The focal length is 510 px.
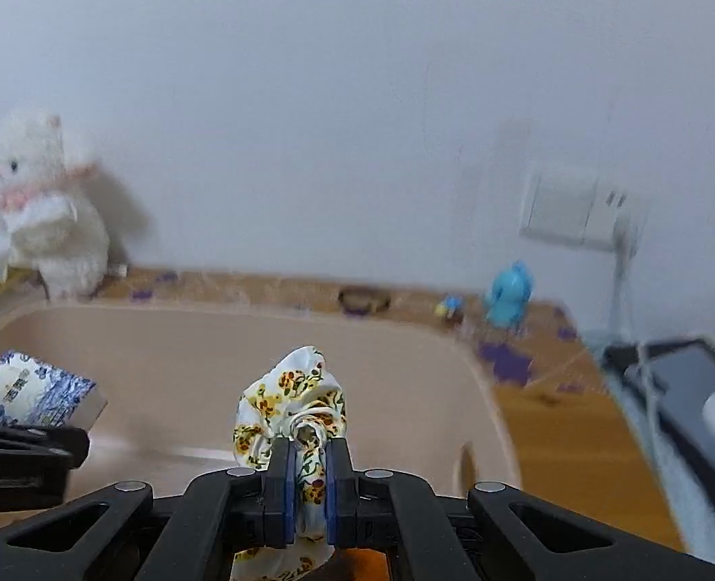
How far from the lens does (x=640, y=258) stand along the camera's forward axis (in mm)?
605

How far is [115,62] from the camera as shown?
50.2 cm

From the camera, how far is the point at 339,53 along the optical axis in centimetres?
50.7

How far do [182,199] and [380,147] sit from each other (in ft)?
0.795

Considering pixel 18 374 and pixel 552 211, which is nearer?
pixel 18 374

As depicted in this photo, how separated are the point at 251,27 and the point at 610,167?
0.444 m

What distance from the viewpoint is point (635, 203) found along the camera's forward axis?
1.870 feet

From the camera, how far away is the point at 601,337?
0.644 metres

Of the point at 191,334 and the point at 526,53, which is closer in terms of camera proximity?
the point at 191,334

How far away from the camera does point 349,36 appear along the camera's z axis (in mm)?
499

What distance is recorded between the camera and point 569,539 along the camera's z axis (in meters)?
0.073

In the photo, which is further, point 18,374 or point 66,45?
point 66,45

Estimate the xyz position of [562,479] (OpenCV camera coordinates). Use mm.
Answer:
(162, 142, 352)

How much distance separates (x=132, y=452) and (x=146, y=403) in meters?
0.042

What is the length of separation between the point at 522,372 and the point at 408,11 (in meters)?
0.391

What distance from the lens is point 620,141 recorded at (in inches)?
21.19

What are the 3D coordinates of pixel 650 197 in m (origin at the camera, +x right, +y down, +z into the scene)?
(0.376, -0.125, 0.567)

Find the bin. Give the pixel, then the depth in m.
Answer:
[192,333], 0.303 m
